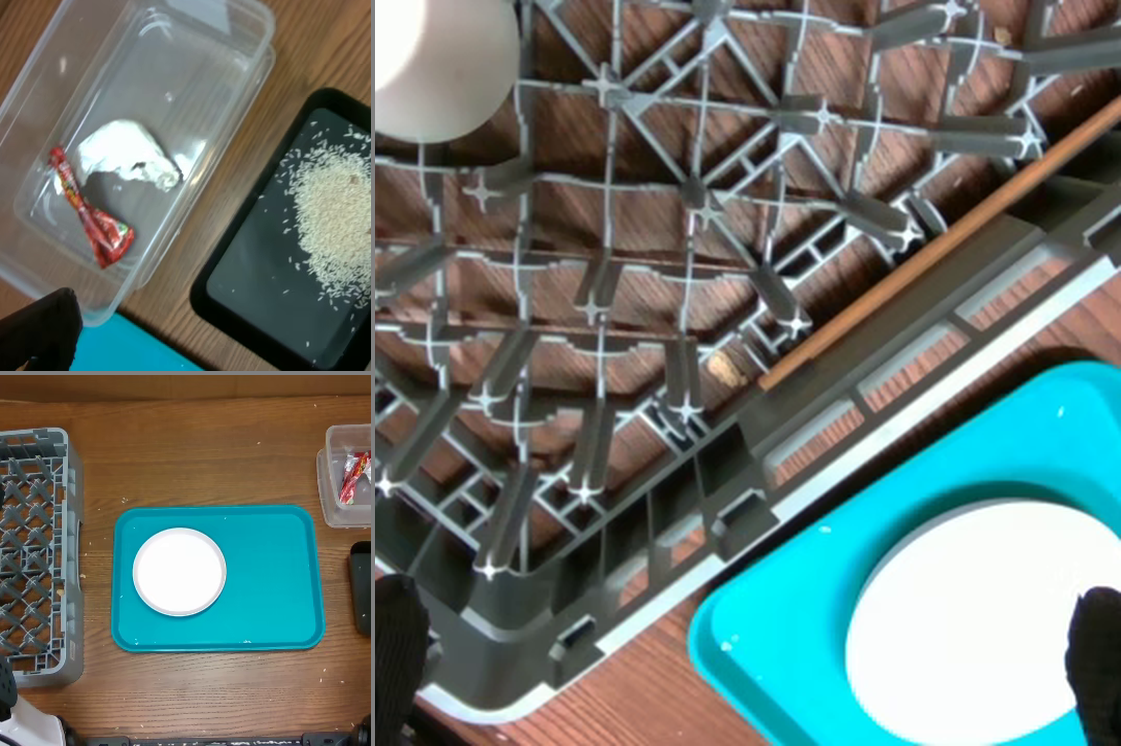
I'd like to know the distance between the rice crumbs at pixel <357, 222> and the red wrapper at pixel <92, 211>. Report lengths in cm. Format: JSON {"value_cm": 28.8}
How far is the napkin at pixel <128, 154> located from the black tray at pixel <242, 280>, in cm? Format: JSON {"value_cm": 18.7}
How far apart, point to point, are point <175, 280> and point <143, 206>, in cm? Format: JSON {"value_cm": 9.3}
How far away from the viewer does the black tray at pixel <242, 280> sit, in cm? Format: JSON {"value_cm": 37.6}
Say the depth of point <242, 38>. Report lengths in cm. Format: JSON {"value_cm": 34.8}
Camera distance of the rice crumbs at pixel <357, 222>, in cm? Format: JSON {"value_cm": 34.5}
How far back from the lens is the napkin at pixel <128, 154>, in cm? Format: JSON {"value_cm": 37.5}
